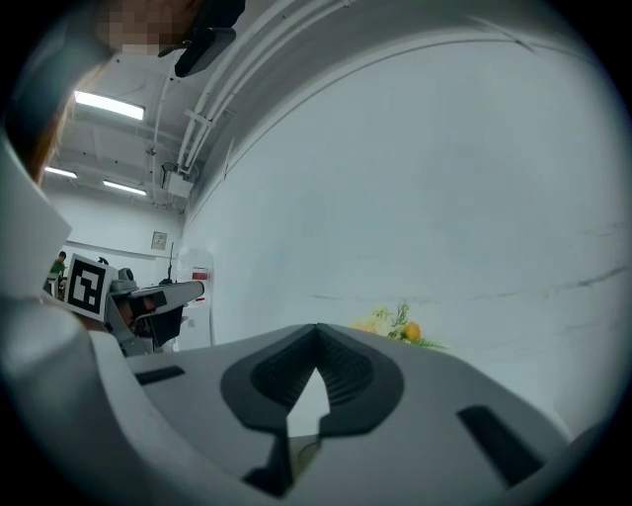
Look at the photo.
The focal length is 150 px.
how far away is the surface at (423,278) from the camera in this shot
Use millimetres.
Answer: 193 millimetres
Which one is more in the foreground, the surface at (447,225) or the surface at (190,266)?
Answer: the surface at (447,225)
between the surface at (331,310) and the surface at (409,227) which is further from camera
Answer: the surface at (331,310)
Compute the depth of the surface at (193,275) in camera coordinates. Use millimetres.
Answer: 858 millimetres
